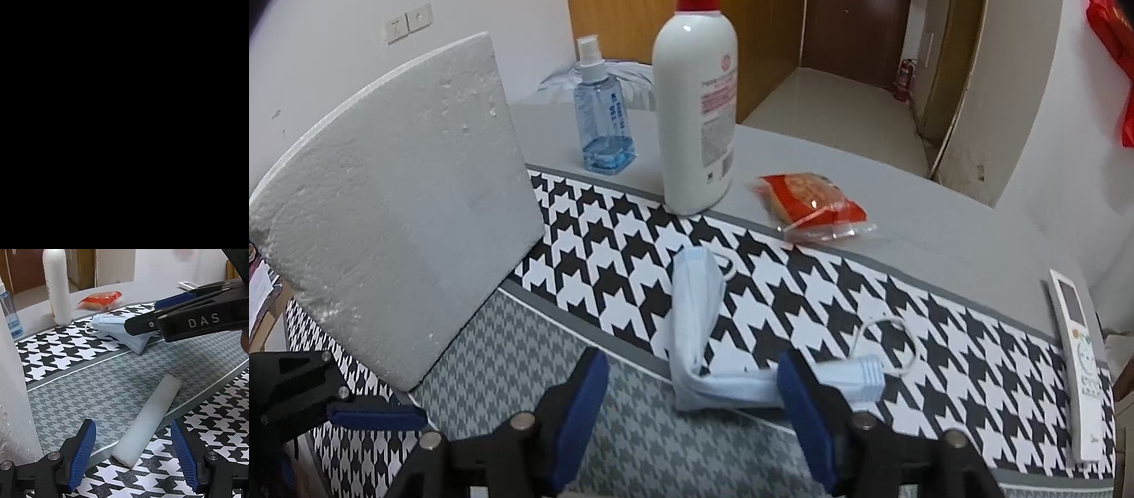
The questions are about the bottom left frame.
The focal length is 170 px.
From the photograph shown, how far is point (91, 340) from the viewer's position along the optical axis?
0.255 m

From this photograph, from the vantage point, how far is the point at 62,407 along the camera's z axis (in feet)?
0.565

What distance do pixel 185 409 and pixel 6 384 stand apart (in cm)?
16.9

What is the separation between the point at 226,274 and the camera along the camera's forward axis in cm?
168.8

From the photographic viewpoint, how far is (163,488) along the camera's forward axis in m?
0.116

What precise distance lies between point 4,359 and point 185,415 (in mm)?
181

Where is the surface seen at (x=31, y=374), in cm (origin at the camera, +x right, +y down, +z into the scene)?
(-12.5, 0.1, 20.5)

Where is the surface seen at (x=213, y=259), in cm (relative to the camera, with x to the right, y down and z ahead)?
(97.7, -130.1, 143.9)

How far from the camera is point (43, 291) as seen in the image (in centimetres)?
268.9

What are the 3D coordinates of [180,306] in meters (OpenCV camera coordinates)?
(0.043, -0.052, 0.121)

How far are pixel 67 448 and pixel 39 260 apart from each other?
12.602 ft

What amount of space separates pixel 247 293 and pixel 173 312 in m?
0.056

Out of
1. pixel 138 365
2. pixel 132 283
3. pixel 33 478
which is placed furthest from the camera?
pixel 132 283

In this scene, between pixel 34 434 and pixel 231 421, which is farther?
pixel 231 421

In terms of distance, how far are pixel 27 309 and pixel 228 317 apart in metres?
0.422

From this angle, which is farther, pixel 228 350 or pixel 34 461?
pixel 228 350

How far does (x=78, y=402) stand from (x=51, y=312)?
0.823 ft

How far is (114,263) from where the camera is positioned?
1.405 meters

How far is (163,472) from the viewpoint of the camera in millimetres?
126

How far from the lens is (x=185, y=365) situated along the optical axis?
218 mm

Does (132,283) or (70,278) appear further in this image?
(70,278)

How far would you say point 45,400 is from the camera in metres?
0.178

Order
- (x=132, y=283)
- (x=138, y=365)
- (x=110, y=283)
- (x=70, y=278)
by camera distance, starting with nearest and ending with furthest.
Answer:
(x=138, y=365)
(x=132, y=283)
(x=110, y=283)
(x=70, y=278)
